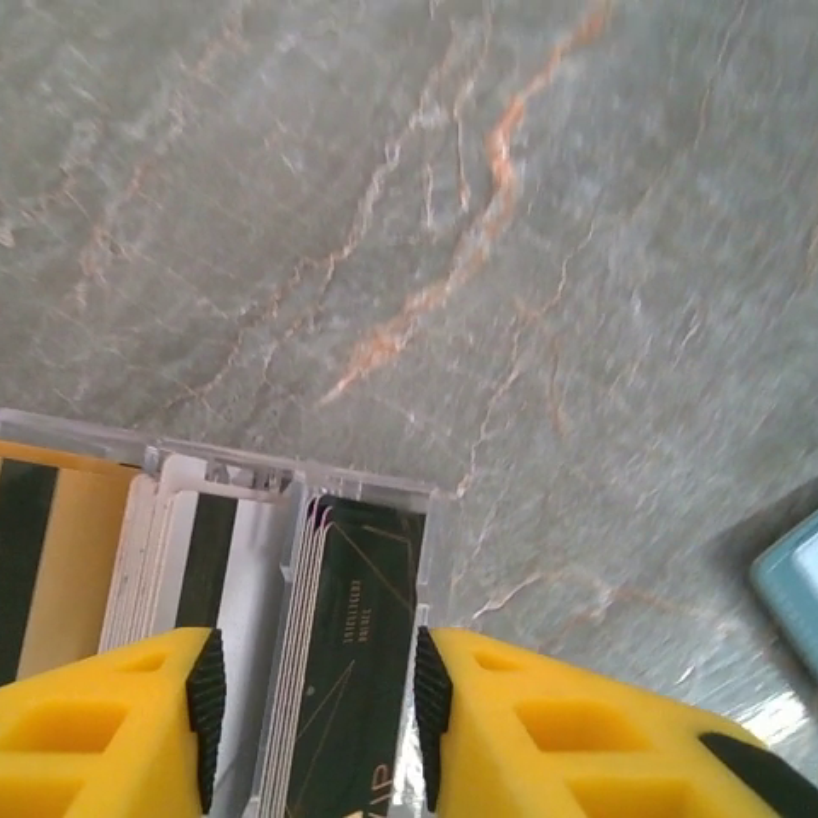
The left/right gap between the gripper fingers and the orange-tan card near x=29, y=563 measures 60 mm to the left.
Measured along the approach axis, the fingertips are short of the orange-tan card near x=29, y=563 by 41 mm.
